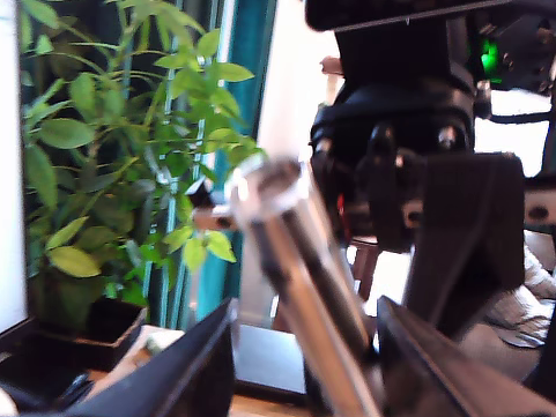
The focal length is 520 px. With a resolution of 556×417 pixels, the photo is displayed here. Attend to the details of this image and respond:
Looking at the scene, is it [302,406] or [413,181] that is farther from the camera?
[302,406]

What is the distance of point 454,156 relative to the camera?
16.4cm

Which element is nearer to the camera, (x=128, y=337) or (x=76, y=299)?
(x=76, y=299)

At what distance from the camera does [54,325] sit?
672 mm

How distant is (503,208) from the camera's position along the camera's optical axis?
0.543 ft

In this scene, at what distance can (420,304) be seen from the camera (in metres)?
0.15

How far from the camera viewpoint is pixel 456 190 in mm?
161

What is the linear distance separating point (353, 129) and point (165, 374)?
13.3 centimetres

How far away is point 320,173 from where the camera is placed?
7.36 inches

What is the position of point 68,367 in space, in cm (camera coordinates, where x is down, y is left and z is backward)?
(20.0, 26.1, -66.7)

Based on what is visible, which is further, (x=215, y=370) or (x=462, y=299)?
(x=462, y=299)

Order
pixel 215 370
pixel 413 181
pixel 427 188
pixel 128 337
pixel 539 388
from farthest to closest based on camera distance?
pixel 128 337 → pixel 539 388 → pixel 413 181 → pixel 427 188 → pixel 215 370

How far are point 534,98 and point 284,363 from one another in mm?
553

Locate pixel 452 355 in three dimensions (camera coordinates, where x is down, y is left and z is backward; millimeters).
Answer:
(27, -33, -97)

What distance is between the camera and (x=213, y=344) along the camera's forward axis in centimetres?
10.6

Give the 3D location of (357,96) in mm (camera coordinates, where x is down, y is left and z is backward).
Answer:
(-48, -34, -221)

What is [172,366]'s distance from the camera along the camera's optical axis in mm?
97

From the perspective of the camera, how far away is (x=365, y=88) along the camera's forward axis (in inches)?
8.98

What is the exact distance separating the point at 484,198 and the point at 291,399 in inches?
22.85

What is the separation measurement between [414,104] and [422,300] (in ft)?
0.28

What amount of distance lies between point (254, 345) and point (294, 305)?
2.326 ft

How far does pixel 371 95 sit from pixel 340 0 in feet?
0.17

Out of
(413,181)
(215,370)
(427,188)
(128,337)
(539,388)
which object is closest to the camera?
(215,370)
